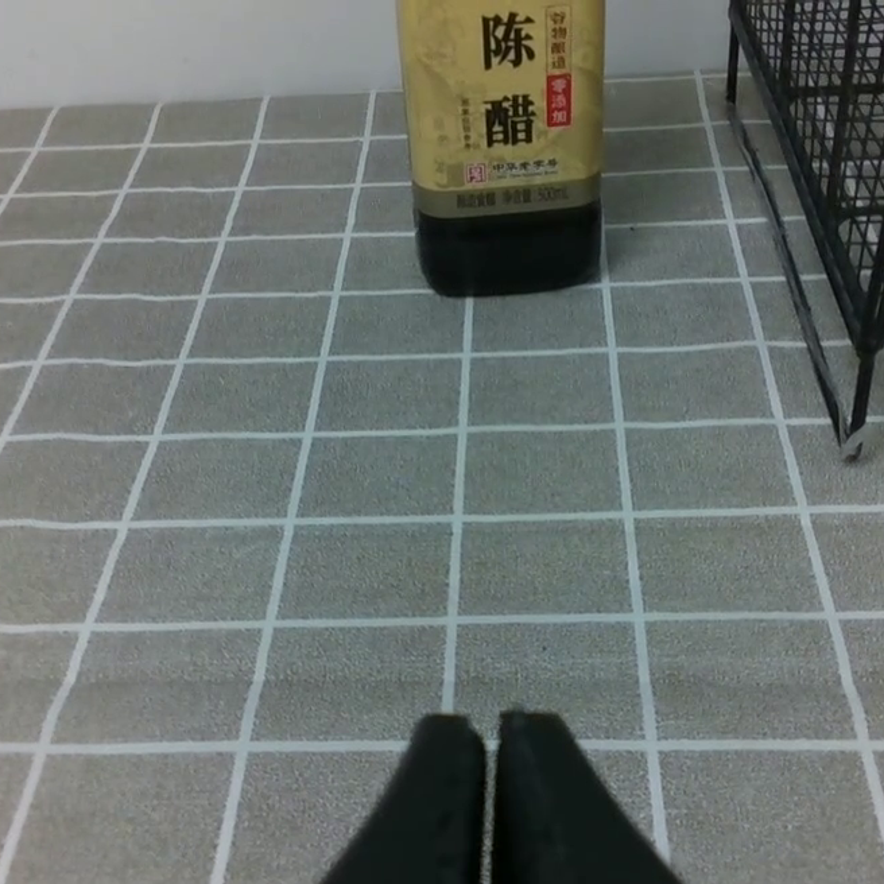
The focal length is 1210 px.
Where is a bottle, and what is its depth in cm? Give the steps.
Pixel: (501, 55)
Endpoints: (408, 148), (601, 148)
Span in the image = 601 - 408 = 193 px
True span: about 6.1 cm
Distance = focal length * true span / span in the image = 1210 * 6.1 / 193 = 38.2 cm
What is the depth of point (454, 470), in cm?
35.7
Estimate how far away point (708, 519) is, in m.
0.336
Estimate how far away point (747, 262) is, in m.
0.431
